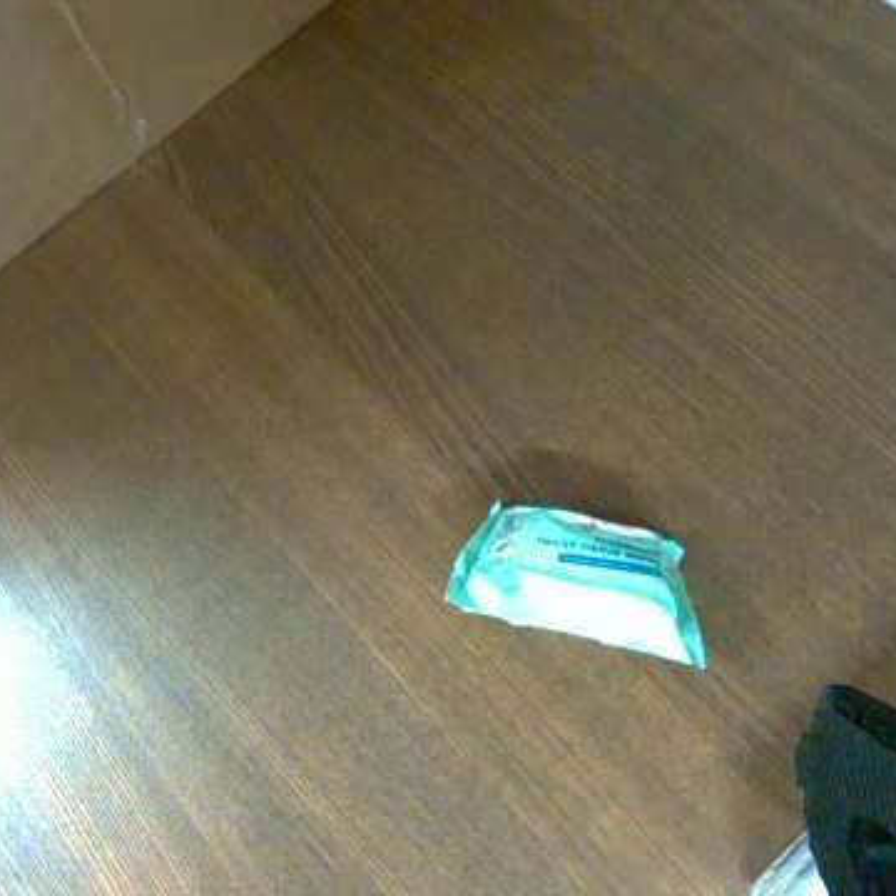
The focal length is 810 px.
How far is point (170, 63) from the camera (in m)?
0.507
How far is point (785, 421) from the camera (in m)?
0.449
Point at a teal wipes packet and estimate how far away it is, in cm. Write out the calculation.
Position in the image: (578, 578)
Endpoints: (463, 549), (691, 602)
Span in pixels = √((691 - 463)² + (602 - 549)²) = 234 px
True span ≈ 11.3 cm
Distance from the camera = focal length · true span / span in pixels = 810 · 11.3 / 234 = 39.1 cm
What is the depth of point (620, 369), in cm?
46.7
